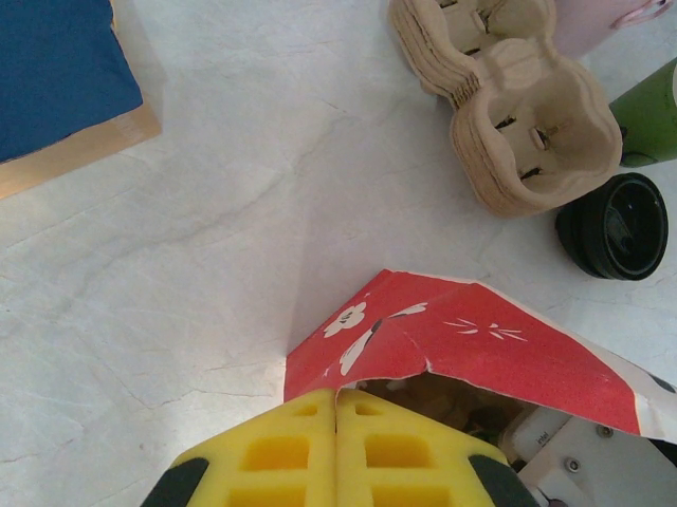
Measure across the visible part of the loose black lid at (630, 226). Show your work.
Physical span ≈ 9.4 cm
Opposite edges: (573, 261), (665, 206)
Apparent span = √((665 − 573)² + (261 − 206)²) = 107 px
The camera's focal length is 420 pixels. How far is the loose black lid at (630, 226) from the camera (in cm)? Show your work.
Distance from the camera = focal length × physical span ÷ apparent span = 420 × 9.4 ÷ 107 = 36.9 cm
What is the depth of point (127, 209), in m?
0.32
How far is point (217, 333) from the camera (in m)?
0.33
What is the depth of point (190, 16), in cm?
34.6
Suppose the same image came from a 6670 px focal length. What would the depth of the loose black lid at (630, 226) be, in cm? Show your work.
Distance from the camera = focal length × physical span ÷ apparent span = 6670 × 9.4 ÷ 107 = 586.0 cm
